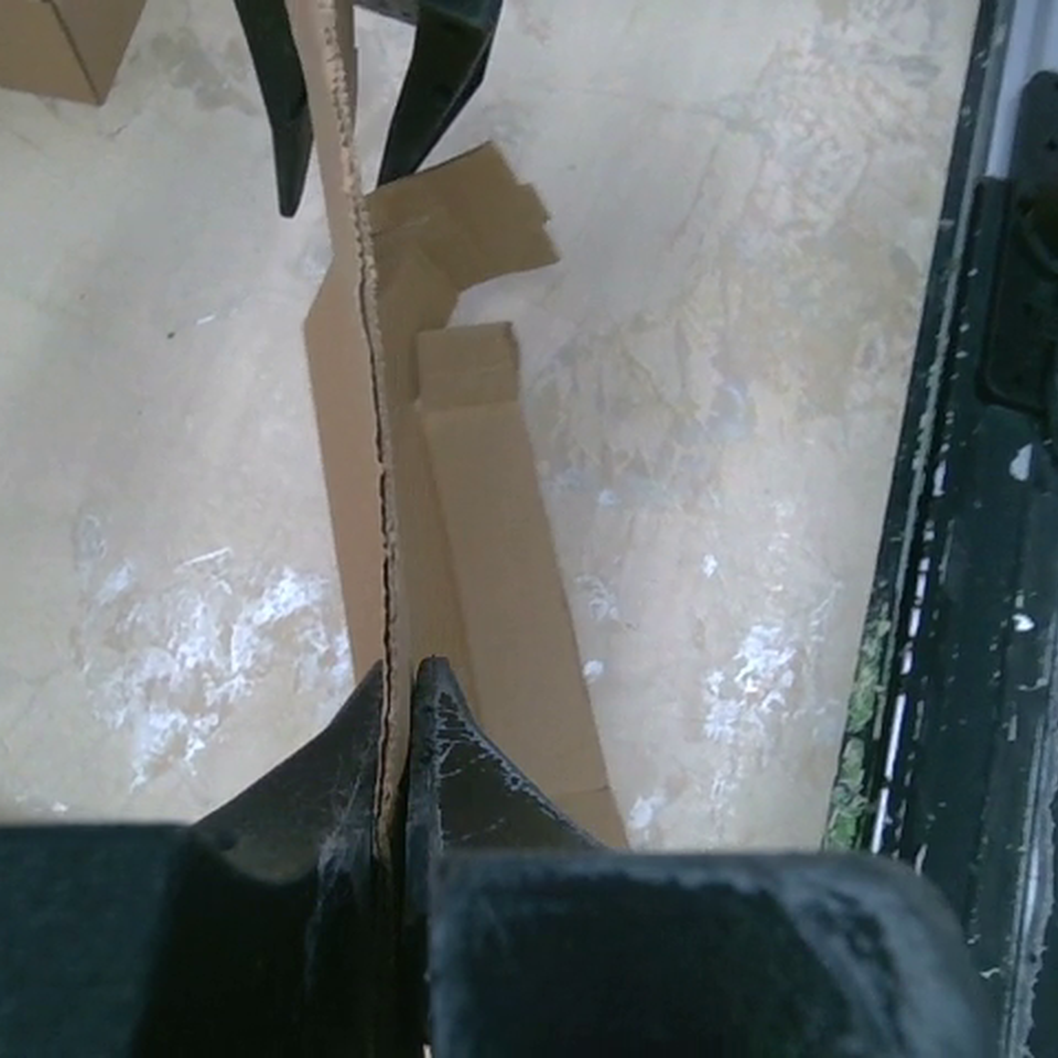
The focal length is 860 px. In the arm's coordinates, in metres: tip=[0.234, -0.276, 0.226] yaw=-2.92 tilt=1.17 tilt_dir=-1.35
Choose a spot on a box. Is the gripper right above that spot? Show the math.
Box: pixel (60, 49)
Going straight down, the gripper lands at: (431, 770)
Error right in the image ≈ -0.178 m
Error up in the image ≈ 0.322 m
Image right, in the arm's axes = (cos(yaw), sin(yaw)) = (cos(-2.92), sin(-2.92)) = (-0.976, -0.220)
Image up, in the arm's axes = (-sin(yaw), cos(yaw)) = (0.220, -0.976)
Move = error right × image right + error up × image up = -0.178 × (-0.976, -0.220) + 0.322 × (0.220, -0.976) = (0.245, -0.275) m
Target = tip + move = (0.234, -0.276) + (0.245, -0.275) = (0.479, -0.551) m
Distance to move = √(0.245² + (-0.275)²) = 0.368 m
Lined up (within 0.02 m)? 0.368 ≥ 0.02, so no
